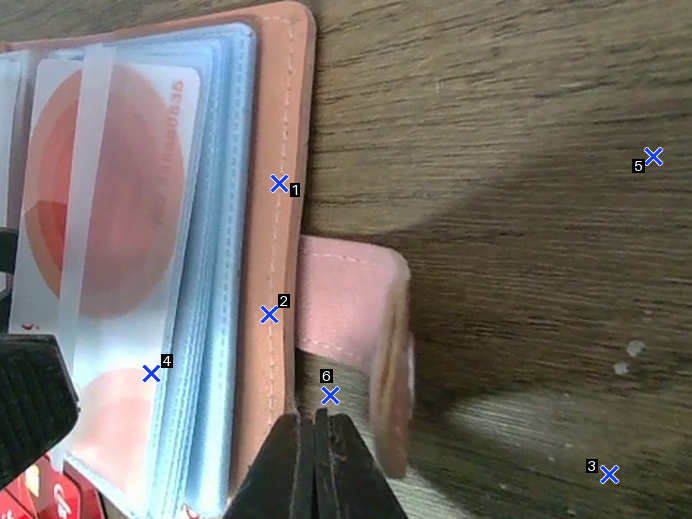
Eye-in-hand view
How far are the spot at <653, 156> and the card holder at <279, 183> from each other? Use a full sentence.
The vector from the spot at <653, 156> to the card holder at <279, 183> has a length of 6 cm.
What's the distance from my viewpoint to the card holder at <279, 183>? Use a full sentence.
Relative to the camera, the card holder at <279, 183> sits at a depth of 10 cm.
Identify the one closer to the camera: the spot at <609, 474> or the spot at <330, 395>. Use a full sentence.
Between the spot at <609, 474> and the spot at <330, 395>, the one closer to the camera is the spot at <609, 474>.
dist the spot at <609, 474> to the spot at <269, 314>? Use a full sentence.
The distance separating the spot at <609, 474> and the spot at <269, 314> is roughly 6 cm.
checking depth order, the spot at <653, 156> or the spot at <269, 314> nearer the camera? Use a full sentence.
Of the spot at <653, 156> and the spot at <269, 314>, nearest the camera position is the spot at <653, 156>.
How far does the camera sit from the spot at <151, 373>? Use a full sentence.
The spot at <151, 373> sits 11 cm from the camera.
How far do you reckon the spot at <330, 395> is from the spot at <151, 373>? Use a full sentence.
The Euclidean distance from the spot at <330, 395> to the spot at <151, 373> measures 3 cm.
